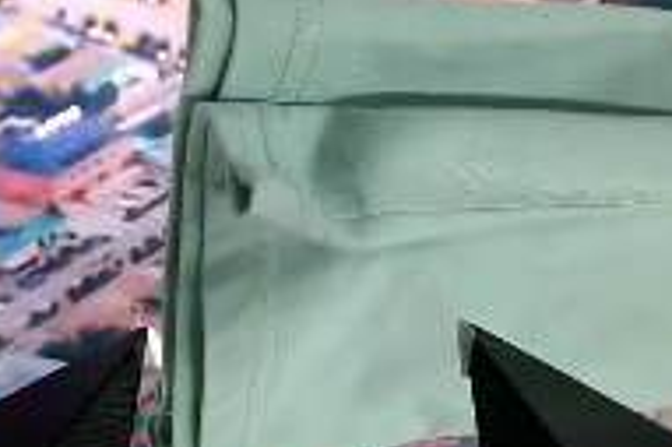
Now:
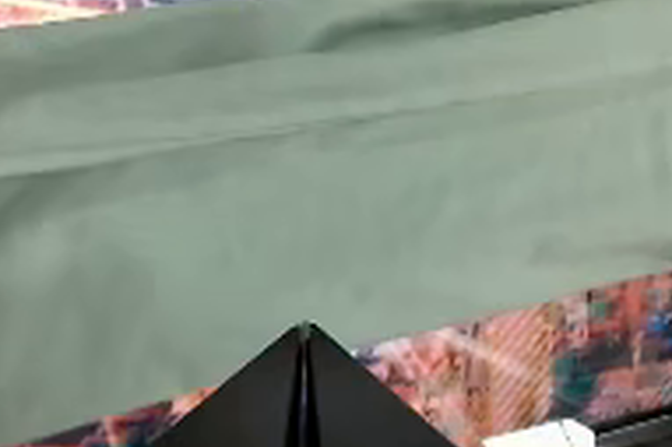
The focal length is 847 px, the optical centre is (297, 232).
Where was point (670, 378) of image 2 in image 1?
out of view
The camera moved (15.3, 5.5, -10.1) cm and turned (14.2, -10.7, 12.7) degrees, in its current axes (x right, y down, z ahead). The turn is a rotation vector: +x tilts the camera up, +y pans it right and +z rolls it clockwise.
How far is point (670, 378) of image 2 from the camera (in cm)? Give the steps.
Same point in image 1: out of view, so can't triangulate
Depth by eye ≈ 41.2 cm
